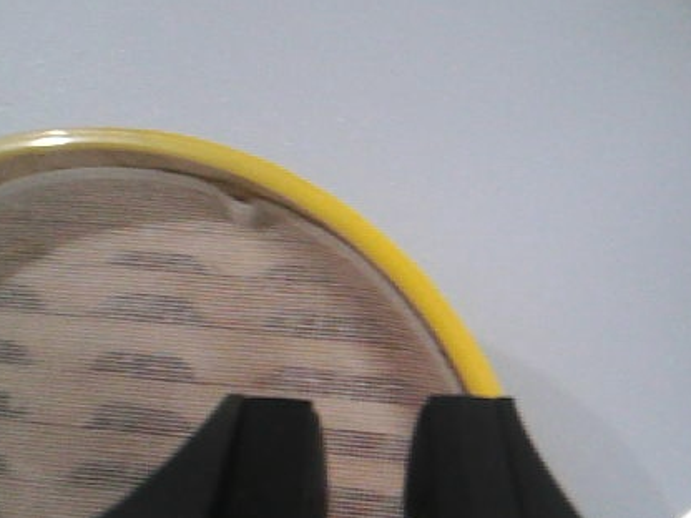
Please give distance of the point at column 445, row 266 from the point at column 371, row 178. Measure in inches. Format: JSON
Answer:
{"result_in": 1.9}
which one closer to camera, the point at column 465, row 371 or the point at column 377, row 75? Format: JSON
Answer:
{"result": "point at column 465, row 371"}
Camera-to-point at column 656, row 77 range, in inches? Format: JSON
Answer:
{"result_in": 13.3}
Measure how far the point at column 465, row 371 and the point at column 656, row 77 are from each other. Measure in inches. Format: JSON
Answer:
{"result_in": 8.0}
